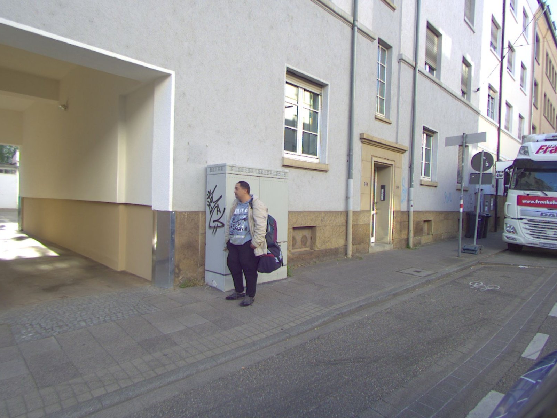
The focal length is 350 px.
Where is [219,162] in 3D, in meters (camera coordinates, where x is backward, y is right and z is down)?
(-5.61, -0.98, -0.74)

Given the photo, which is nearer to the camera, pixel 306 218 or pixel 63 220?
pixel 306 218

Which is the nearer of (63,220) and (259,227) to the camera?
(259,227)

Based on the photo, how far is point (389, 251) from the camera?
9.62 m

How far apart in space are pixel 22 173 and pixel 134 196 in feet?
29.6

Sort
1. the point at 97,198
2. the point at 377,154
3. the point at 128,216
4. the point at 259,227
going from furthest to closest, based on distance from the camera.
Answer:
the point at 377,154 > the point at 97,198 > the point at 128,216 > the point at 259,227

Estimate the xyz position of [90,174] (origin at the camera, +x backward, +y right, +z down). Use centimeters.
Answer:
(-698, -394, -69)

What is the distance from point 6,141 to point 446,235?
16.4 m

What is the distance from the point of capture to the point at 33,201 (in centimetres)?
1094

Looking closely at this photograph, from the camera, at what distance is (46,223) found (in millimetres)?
9743

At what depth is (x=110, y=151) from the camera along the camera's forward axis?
6229 millimetres

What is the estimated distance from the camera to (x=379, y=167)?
1047 cm

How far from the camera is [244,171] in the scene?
209 inches

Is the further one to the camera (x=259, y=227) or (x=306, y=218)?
(x=306, y=218)

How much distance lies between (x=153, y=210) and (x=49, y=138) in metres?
6.16

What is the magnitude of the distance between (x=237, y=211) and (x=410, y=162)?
315 inches

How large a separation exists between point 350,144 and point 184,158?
4.63 metres

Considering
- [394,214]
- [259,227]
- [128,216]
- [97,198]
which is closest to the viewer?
[259,227]

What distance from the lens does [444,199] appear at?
13.3 m

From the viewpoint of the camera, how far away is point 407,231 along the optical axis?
11.0m

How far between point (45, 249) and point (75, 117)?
10.1 feet

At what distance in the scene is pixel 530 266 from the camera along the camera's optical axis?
875 centimetres

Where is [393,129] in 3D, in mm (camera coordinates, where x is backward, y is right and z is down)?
(-10278, 3332, -2226)
